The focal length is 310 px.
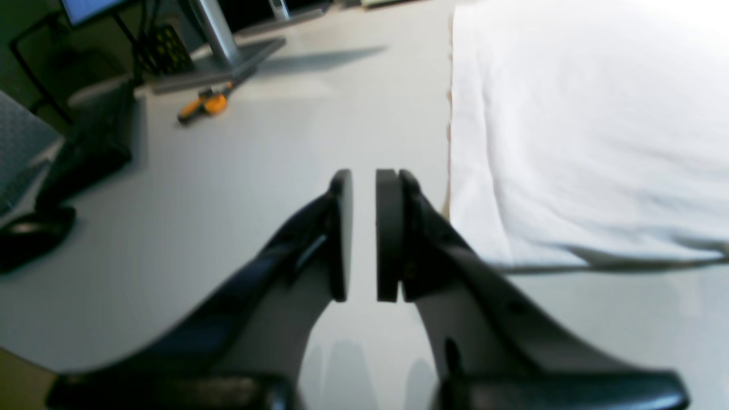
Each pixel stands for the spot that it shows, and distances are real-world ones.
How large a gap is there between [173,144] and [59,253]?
180 millimetres

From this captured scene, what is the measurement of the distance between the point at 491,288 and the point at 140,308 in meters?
0.273

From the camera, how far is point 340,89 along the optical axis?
42.7 centimetres

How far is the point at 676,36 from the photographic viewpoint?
330 millimetres

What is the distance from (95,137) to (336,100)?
35.0 cm

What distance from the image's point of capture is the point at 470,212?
225mm

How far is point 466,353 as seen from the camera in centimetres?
6.9

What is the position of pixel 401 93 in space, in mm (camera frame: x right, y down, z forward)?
(38, -142, 382)

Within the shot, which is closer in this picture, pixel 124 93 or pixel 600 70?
pixel 600 70

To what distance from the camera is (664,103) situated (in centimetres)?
25.7

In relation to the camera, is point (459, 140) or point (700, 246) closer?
point (700, 246)

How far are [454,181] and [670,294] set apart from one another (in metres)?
0.144

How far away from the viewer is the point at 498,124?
29.2cm

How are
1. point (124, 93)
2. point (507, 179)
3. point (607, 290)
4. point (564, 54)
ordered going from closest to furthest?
1. point (607, 290)
2. point (507, 179)
3. point (564, 54)
4. point (124, 93)

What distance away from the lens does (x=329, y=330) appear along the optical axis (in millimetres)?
194

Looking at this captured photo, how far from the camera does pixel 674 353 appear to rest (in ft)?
0.470

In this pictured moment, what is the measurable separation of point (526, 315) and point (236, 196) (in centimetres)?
29.4

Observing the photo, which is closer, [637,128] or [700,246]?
[700,246]

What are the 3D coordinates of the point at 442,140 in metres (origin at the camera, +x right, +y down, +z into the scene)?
(0.068, -0.064, 0.295)

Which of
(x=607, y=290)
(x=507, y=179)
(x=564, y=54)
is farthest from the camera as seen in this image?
(x=564, y=54)

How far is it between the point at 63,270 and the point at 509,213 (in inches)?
16.23

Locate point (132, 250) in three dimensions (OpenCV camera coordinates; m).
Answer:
(-0.223, 0.040, 0.288)

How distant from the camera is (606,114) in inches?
10.52
